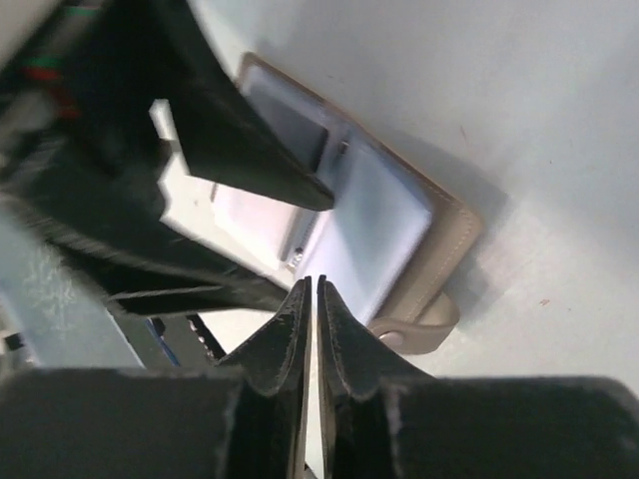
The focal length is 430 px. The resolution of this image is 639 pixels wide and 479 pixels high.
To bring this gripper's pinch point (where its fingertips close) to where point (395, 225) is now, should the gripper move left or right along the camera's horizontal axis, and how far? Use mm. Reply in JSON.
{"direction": "right", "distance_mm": 35}

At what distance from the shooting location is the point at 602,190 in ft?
0.503

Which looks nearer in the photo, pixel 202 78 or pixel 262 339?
pixel 262 339

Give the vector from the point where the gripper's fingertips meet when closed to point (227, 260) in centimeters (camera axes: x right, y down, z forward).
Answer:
(-3.3, -0.9, 1.2)

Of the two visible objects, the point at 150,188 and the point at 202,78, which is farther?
the point at 150,188

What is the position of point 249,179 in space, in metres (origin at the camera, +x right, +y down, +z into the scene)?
(-0.034, -0.029, 0.209)

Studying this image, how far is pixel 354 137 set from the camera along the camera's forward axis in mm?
205

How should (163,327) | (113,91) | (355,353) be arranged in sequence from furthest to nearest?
(163,327), (113,91), (355,353)

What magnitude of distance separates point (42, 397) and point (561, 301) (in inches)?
7.26

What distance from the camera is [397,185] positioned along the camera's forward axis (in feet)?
0.618

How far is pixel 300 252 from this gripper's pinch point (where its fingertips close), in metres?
0.098

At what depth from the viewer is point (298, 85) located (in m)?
0.226

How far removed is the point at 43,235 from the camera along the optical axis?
121 millimetres

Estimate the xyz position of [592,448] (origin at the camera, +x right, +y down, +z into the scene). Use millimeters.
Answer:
(19, 14, 29)

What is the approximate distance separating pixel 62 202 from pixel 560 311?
0.182 metres

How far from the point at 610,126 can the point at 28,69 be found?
18.6 centimetres

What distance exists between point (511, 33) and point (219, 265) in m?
0.138

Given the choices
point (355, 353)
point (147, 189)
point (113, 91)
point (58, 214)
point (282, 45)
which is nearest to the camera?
point (355, 353)

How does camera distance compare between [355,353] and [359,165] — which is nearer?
[355,353]

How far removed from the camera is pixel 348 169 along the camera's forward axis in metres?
0.209

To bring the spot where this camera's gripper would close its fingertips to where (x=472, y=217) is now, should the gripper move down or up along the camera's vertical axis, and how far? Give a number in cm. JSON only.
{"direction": "up", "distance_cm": 2.6}

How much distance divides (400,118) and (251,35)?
0.104 meters

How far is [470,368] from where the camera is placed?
0.207 metres

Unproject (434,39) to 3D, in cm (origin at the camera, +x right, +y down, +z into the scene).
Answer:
(4.7, -8.2, 17.6)

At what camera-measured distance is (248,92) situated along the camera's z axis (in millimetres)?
230

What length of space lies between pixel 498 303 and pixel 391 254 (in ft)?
0.171

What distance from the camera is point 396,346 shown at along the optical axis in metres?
0.187
